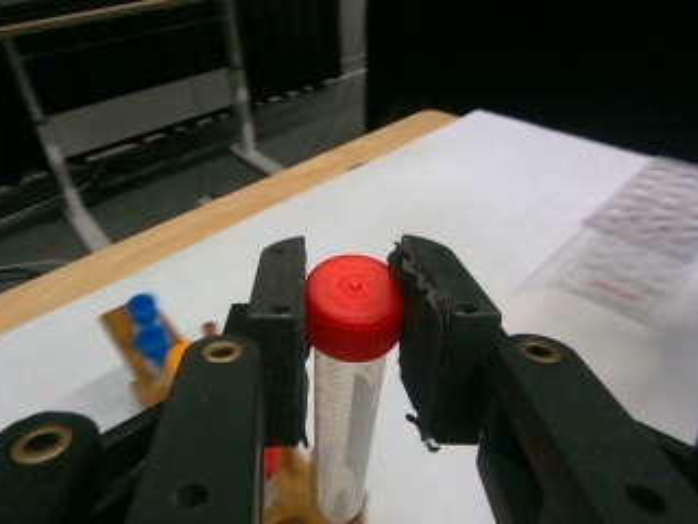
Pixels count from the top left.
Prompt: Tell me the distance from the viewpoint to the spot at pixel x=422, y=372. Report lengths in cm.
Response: Depth: 8.6 cm.

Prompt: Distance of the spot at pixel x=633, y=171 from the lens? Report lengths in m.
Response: Roughly 0.621 m.

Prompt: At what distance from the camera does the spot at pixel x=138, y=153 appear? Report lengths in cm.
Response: I'd estimate 211.5 cm.

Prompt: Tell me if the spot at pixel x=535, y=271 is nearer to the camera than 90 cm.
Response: yes

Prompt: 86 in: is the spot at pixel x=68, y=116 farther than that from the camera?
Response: no

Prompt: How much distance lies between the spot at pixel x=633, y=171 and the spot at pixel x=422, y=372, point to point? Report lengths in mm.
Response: The distance is about 647 mm.

